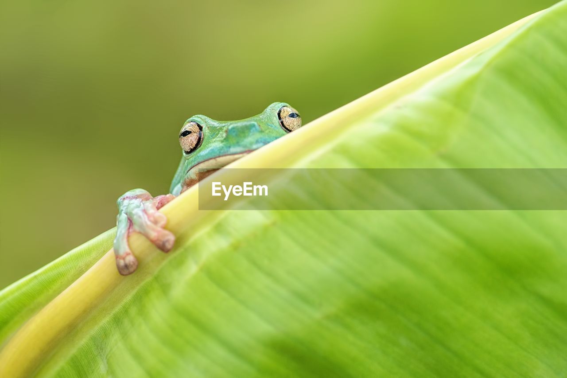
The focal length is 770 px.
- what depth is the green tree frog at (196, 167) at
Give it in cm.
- About 18.2 centimetres
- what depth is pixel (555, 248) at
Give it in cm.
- About 10.8 centimetres
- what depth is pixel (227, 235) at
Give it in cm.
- About 11.0 centimetres
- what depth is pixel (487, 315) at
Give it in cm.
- About 10.8 centimetres
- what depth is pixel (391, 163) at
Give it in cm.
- About 10.8 centimetres
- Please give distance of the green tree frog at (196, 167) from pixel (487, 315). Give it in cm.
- About 9.2 centimetres
